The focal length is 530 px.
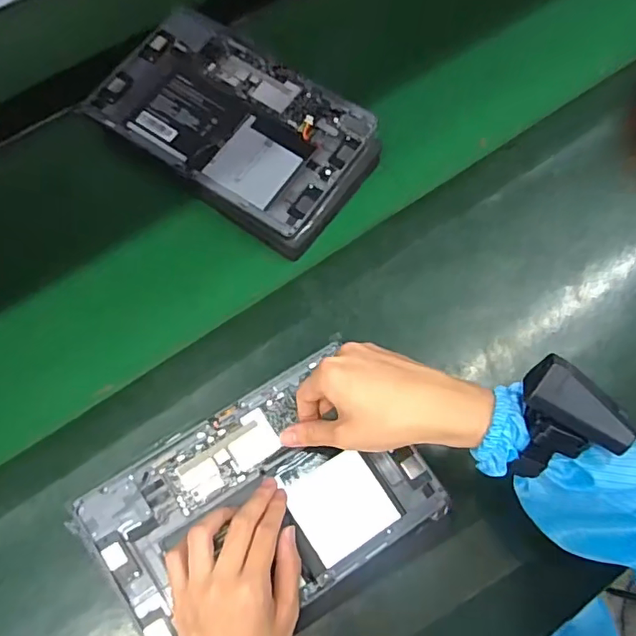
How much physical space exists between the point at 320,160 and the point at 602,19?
1.315ft

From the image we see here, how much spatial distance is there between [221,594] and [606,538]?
26.9cm

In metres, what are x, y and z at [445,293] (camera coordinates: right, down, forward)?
(0.120, -0.020, 0.502)

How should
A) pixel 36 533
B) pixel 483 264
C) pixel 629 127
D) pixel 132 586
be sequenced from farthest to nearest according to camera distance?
pixel 629 127, pixel 483 264, pixel 36 533, pixel 132 586

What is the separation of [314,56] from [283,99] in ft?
0.616

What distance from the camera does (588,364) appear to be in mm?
502

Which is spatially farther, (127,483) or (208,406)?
(208,406)

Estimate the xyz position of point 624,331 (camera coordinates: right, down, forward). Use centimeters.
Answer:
(29.5, 1.6, 50.2)

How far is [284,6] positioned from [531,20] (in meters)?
0.296

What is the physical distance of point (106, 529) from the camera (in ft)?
1.300

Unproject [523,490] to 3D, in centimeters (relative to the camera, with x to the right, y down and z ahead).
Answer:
(14.9, 12.6, 36.2)

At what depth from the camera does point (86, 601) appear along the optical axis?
0.408m

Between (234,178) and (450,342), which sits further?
(234,178)

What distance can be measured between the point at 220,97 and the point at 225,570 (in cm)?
46.8

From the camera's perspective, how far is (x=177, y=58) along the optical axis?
0.607 meters

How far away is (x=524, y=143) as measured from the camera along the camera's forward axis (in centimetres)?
58.7

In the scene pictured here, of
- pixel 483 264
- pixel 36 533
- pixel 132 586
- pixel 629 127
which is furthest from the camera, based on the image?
pixel 629 127

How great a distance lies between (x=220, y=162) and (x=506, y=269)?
30.1 centimetres

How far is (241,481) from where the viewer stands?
415 mm

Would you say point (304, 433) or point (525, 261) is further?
point (525, 261)

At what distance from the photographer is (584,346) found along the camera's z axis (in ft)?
1.662

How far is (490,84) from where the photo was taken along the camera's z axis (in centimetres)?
64.6

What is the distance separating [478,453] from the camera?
340mm
